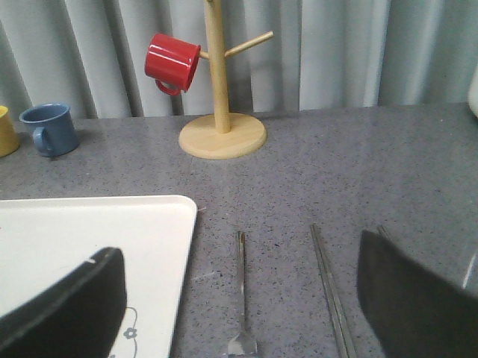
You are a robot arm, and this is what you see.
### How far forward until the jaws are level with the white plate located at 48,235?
28.5 centimetres.

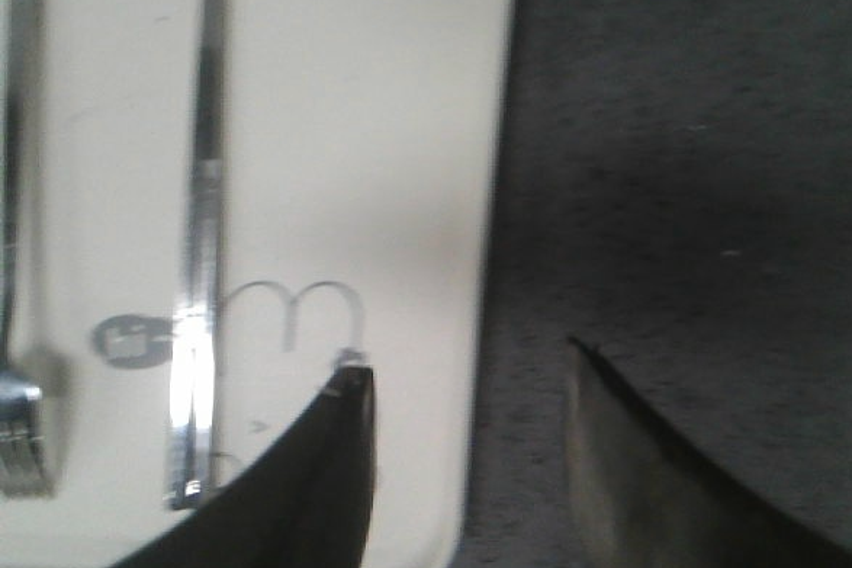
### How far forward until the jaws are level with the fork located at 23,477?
9.2 centimetres.

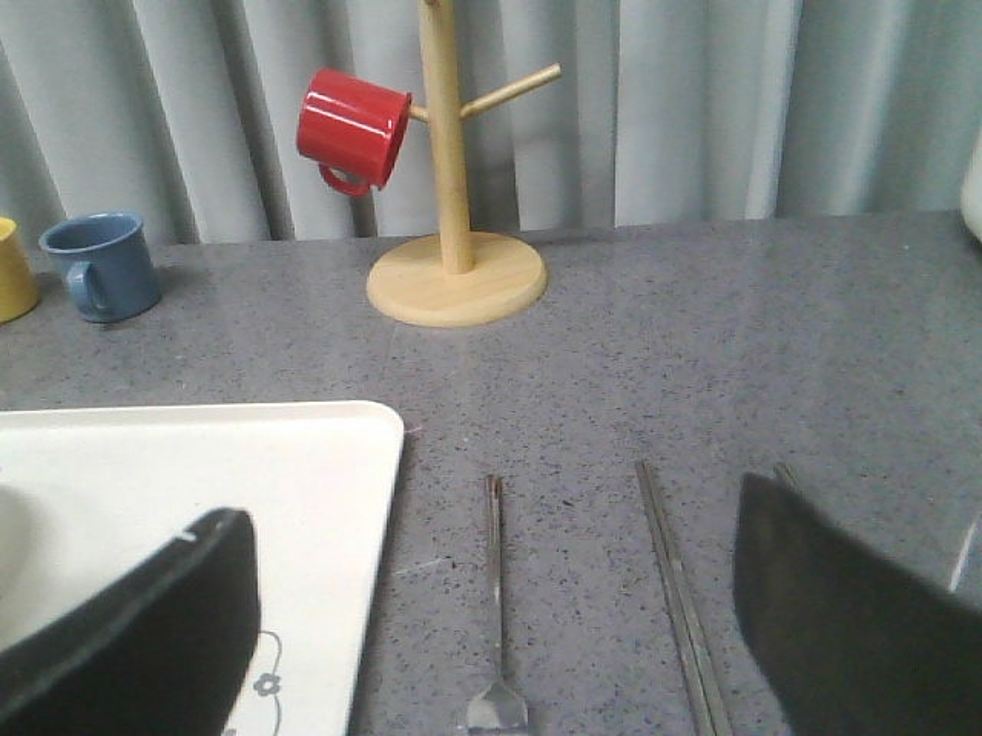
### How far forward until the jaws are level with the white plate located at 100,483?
28.6 centimetres.

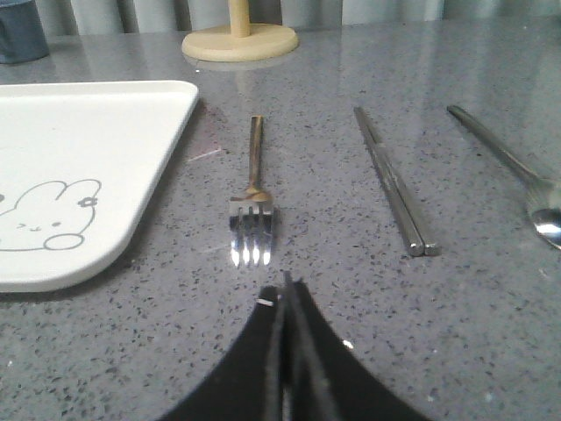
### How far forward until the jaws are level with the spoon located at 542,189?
13.4 centimetres.

